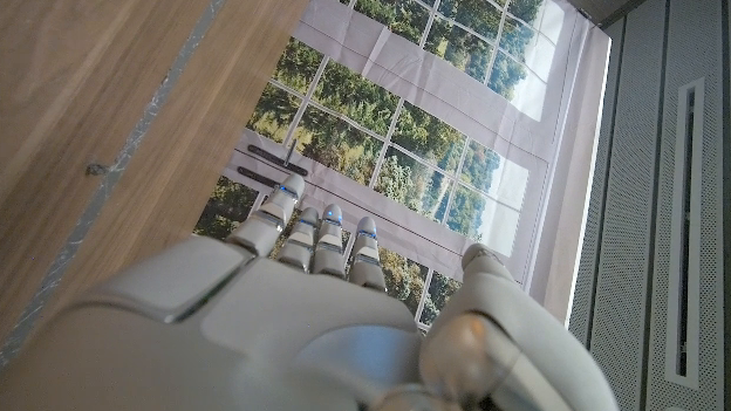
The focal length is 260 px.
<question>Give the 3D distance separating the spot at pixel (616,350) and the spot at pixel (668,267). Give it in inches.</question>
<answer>14.5 inches</answer>
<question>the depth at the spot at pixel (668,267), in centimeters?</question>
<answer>99.3 centimeters</answer>
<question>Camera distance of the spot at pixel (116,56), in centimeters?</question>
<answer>20.2 centimeters</answer>
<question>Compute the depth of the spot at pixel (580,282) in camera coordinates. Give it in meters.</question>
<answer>1.273 meters</answer>
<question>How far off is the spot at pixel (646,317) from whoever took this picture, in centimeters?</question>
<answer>99.8 centimeters</answer>
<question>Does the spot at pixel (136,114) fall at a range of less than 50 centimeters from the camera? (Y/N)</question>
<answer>Y</answer>
